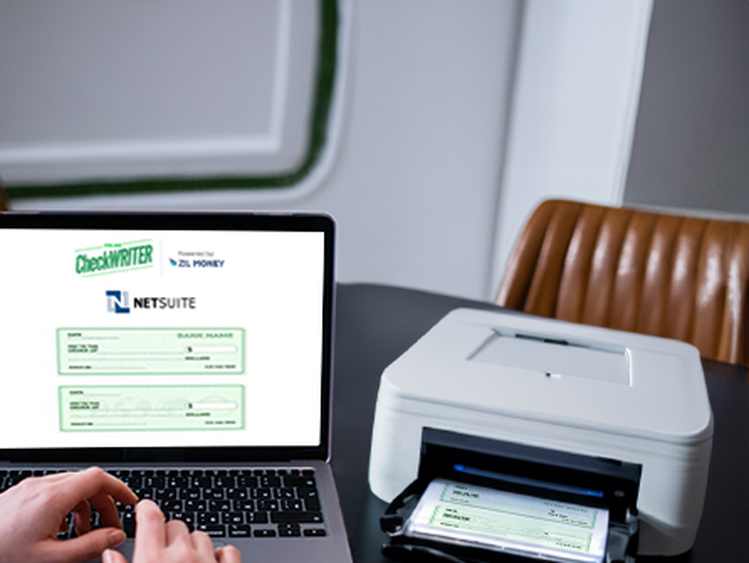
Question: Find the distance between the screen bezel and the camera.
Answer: Around 98.5 cm

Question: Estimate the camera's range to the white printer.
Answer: Around 97.2 cm

